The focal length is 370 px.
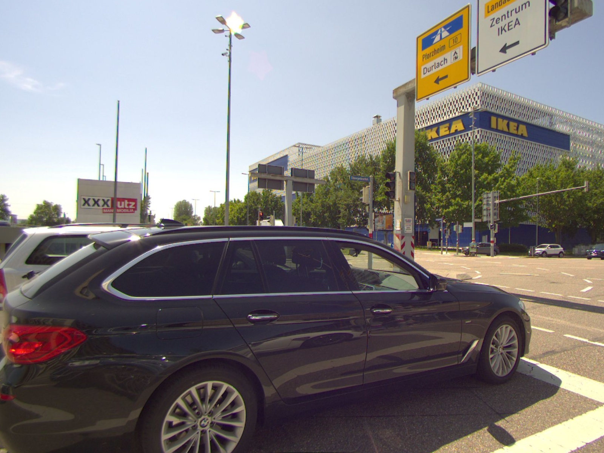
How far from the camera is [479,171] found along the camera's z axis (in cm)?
5175

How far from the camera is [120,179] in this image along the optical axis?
34.1 m

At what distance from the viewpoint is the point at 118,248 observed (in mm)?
2340

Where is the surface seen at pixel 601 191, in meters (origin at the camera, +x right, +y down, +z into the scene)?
(43.67, -4.84, 52.80)

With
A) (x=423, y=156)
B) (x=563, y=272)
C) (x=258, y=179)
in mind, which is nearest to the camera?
(x=563, y=272)

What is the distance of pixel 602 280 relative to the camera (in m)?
11.7

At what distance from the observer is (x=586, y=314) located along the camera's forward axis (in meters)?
6.57

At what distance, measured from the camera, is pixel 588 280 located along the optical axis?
458 inches

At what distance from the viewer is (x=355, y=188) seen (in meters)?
76.0

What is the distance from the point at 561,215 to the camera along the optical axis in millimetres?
51011

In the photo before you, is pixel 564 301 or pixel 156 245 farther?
pixel 564 301

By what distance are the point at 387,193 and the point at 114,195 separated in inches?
1174

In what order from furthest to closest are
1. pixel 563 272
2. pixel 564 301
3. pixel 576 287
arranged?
1. pixel 563 272
2. pixel 576 287
3. pixel 564 301

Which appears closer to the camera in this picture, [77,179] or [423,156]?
[77,179]

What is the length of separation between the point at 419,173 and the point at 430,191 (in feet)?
29.1

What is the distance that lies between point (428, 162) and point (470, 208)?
14.2m

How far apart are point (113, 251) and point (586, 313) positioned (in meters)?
7.85

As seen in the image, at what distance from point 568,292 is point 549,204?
50.7 meters

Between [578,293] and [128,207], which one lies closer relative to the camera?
[578,293]

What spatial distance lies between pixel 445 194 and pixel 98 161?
168 ft

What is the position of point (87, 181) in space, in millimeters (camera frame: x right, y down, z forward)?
(-18770, -3807, 33165)

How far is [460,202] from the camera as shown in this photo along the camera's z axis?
161 ft

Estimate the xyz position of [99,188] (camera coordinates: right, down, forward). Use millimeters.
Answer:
(-17883, -3187, 33503)
